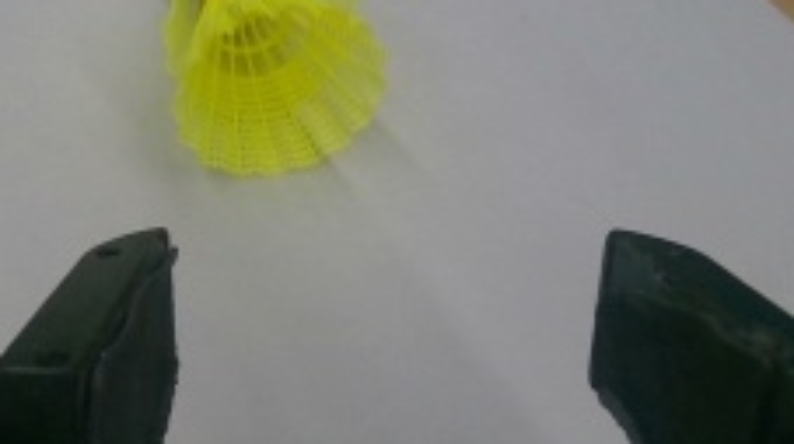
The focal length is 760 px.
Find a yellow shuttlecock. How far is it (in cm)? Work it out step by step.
Position in the image: (274, 47)
Opposite edges: (166, 43), (376, 43)
Apparent size = 376 - 166 = 210 px
Physical size ≈ 6.9 cm
Depth = focal length · physical size / apparent size = 760 · 6.9 / 210 = 25.0 cm
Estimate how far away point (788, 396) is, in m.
0.067
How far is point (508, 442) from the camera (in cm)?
21.5
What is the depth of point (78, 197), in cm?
22.9
